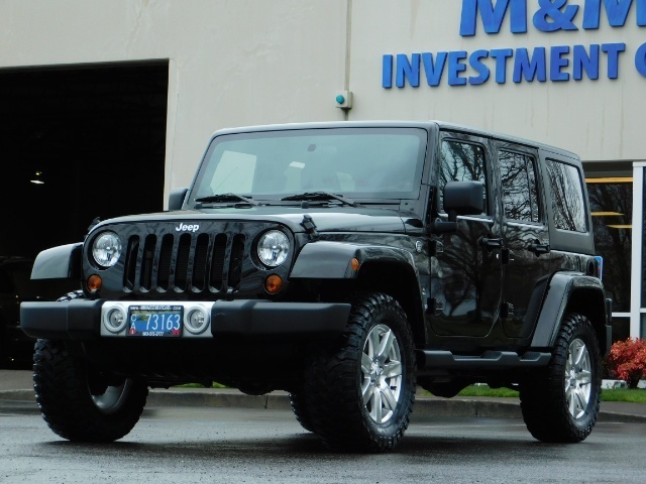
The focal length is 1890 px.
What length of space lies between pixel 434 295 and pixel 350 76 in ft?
51.5

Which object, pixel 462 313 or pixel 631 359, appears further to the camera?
pixel 631 359

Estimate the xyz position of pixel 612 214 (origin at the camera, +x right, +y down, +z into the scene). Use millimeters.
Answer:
(3886, -373, 25421)

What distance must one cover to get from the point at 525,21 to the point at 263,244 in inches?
616

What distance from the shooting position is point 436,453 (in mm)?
11500

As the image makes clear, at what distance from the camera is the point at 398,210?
457 inches

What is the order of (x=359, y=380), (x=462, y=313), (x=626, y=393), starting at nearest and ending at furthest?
(x=359, y=380) → (x=462, y=313) → (x=626, y=393)

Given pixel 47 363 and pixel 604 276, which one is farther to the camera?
pixel 604 276

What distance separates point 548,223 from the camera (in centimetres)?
1366

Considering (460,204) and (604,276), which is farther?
(604,276)

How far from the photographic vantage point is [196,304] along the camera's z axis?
1021cm

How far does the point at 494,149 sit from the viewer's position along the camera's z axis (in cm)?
1302

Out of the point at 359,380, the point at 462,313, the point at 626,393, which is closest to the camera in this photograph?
the point at 359,380

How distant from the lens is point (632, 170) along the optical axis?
25.2m

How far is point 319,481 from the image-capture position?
8552 mm

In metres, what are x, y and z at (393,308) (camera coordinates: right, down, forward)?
(0.40, 0.38, 10.76)

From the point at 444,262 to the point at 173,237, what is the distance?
195cm

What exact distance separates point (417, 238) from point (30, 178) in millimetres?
48274

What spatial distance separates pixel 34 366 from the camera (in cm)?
1129

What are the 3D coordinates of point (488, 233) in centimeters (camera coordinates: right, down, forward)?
(109, -6, 1248)

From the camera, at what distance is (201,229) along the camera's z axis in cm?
1060

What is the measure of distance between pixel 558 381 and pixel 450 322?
1557 mm

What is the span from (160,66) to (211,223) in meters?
20.0
